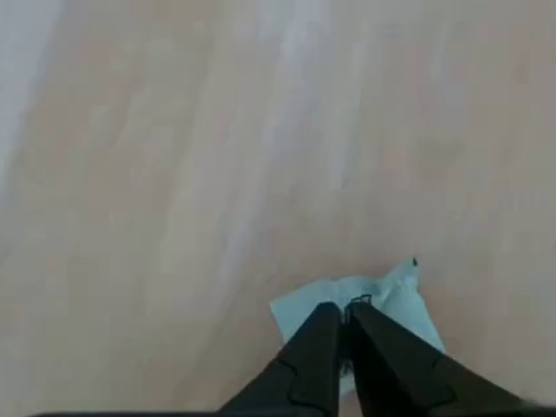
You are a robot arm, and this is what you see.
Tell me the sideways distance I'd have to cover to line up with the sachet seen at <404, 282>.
right 19 millimetres
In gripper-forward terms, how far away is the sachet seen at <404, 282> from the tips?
12 millimetres
